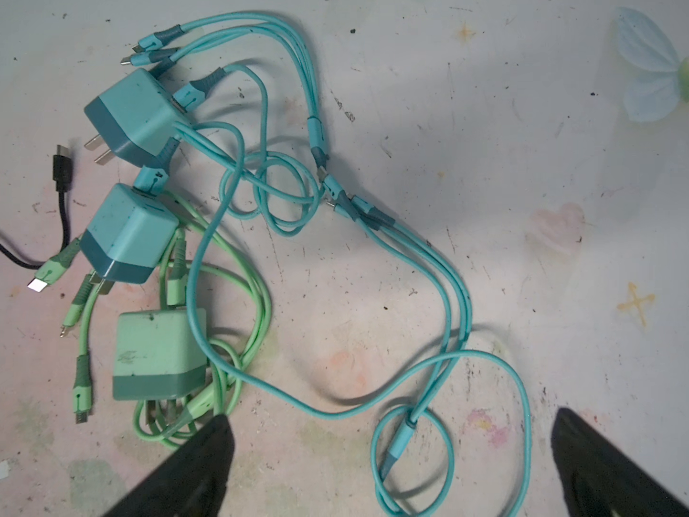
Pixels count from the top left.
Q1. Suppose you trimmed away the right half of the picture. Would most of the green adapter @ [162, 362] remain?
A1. Yes.

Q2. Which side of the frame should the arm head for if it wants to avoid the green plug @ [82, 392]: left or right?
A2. Right.

